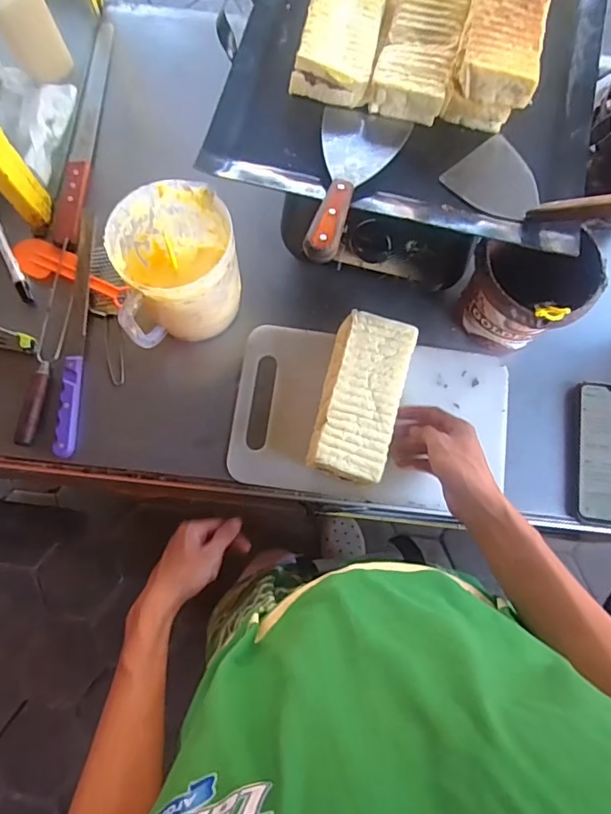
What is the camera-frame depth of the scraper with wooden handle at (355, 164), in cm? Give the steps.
Edges: (348, 109), (325, 263)
True span parallel to the image plane: about 15.9 cm
Span in pixels = sqrt((348 - 325)^2 + (263 - 109)^2) = 156 px
Focal length: about 510 px
Depth = focal length * true span / span in pixels = 510 * 15.9 / 156 = 52.0 cm
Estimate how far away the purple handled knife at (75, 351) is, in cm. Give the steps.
Edges: (92, 216), (63, 460)
True span parallel to the image plane: about 30.1 cm
Span in pixels = sqrt((92 - 63)^2 + (460 - 216)^2) = 246 px
Depth = focal length * true span / span in pixels = 510 * 30.1 / 246 = 62.4 cm
